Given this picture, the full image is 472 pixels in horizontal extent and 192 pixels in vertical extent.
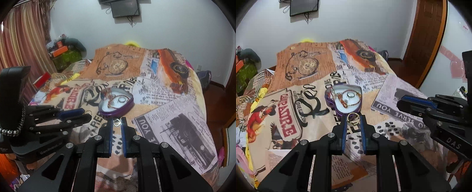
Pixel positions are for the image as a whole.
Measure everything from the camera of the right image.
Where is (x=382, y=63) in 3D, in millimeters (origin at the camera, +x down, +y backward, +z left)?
(-242, -633, -216)

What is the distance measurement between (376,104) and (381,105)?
0.014 metres

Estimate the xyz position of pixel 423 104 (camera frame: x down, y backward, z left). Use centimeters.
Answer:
(1.2, -10.0, -9.8)

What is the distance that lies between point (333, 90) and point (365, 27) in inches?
57.36

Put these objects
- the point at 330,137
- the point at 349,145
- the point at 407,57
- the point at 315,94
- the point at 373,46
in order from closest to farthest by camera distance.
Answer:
the point at 330,137
the point at 349,145
the point at 315,94
the point at 373,46
the point at 407,57

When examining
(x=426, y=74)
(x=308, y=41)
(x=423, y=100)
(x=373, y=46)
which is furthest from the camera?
(x=373, y=46)

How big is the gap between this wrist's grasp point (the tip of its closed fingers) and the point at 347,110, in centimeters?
7.6

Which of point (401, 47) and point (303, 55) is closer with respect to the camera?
point (303, 55)

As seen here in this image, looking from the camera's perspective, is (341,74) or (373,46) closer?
(341,74)

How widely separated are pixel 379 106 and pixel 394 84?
13.7 cm

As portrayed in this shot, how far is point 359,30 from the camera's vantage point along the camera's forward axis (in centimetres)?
118.6

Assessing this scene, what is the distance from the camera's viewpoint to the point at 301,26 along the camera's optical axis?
819 millimetres

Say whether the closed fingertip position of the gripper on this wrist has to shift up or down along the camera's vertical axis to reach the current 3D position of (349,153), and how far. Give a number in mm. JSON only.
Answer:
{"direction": "down", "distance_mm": 77}

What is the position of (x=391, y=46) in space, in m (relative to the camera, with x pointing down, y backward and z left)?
(-1.030, -1.619, -0.787)

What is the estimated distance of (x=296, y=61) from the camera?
43.3cm

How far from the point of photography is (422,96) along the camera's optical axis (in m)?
0.270

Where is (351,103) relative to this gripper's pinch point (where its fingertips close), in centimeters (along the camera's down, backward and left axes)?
(-1.4, -9.0, 0.6)

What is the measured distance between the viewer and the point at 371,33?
1.282m

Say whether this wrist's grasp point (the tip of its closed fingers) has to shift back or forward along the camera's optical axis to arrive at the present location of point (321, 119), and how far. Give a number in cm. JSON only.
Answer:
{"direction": "forward", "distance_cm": 6.6}

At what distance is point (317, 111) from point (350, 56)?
0.500 metres

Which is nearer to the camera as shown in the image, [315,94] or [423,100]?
[423,100]

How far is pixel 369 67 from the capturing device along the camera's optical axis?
57.5 centimetres

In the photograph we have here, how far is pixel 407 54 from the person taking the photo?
5.522 feet

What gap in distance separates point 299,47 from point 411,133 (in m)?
0.738

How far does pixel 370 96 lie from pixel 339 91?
93mm

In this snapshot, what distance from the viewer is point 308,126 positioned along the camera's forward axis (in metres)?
0.183

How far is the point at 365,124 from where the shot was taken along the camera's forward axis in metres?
0.105
